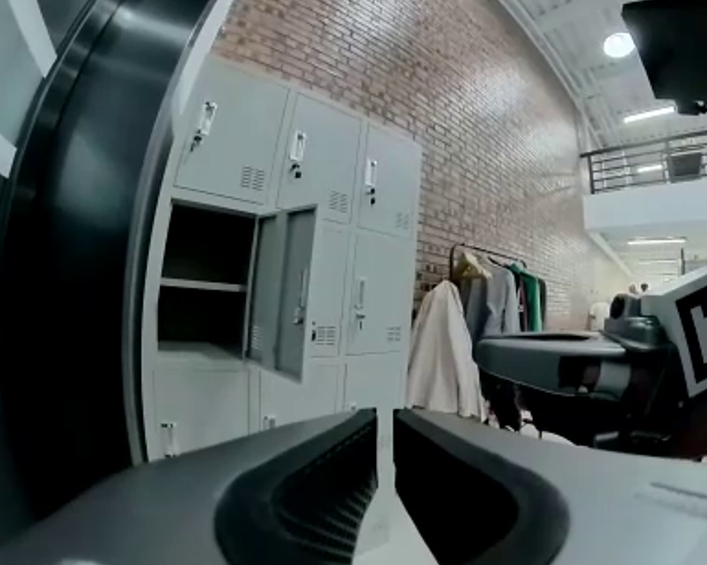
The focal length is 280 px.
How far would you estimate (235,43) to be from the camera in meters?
1.076

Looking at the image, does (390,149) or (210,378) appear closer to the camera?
(210,378)

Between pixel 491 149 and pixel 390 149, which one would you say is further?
pixel 491 149

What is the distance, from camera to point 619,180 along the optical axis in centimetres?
364.8

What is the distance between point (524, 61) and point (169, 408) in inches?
193.75

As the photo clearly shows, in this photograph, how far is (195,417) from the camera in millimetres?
689

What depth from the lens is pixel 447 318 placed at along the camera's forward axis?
1.449 metres

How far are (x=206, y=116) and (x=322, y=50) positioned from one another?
109.4 cm

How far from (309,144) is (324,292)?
493mm

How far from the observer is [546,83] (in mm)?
3197

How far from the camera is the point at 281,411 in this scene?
2.682 feet

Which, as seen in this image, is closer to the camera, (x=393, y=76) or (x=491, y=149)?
(x=393, y=76)

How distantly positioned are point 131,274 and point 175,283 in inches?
5.65

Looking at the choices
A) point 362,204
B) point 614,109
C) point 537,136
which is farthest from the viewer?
point 614,109

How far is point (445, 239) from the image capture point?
6.146 ft

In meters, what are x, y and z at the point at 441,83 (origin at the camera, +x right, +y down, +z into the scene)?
(0.667, -1.602, 1.852)

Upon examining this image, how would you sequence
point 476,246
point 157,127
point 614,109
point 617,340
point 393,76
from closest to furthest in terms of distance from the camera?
point 617,340 → point 157,127 → point 393,76 → point 476,246 → point 614,109

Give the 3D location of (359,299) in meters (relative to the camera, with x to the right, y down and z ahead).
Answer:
(0.019, 0.061, 0.963)

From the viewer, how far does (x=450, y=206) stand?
1.896 metres

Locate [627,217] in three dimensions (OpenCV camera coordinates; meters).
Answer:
(4.618, -1.127, 3.341)

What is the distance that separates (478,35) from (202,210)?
332.9cm

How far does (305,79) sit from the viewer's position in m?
1.290

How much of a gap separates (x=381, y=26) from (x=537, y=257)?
2.696m
